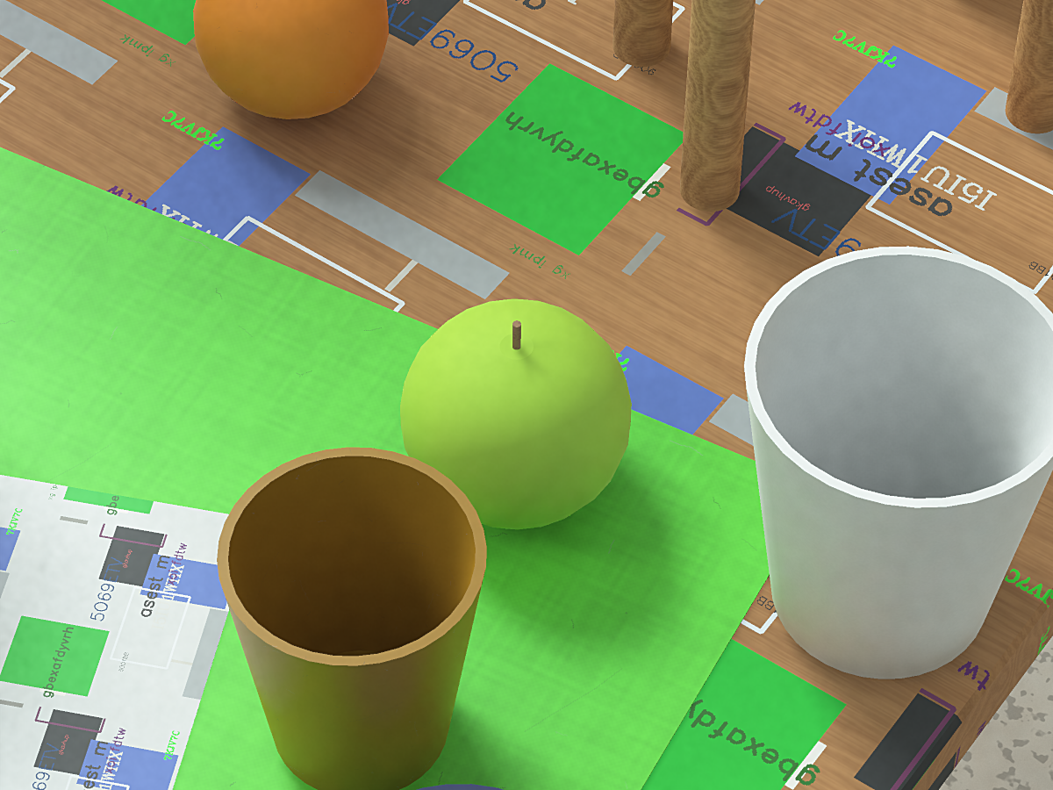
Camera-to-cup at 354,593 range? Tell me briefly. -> Around 100.0 centimetres.
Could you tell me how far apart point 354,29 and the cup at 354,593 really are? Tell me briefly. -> My estimate is 20.9 centimetres.
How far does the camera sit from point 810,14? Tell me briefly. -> I'd say 118.4 centimetres.
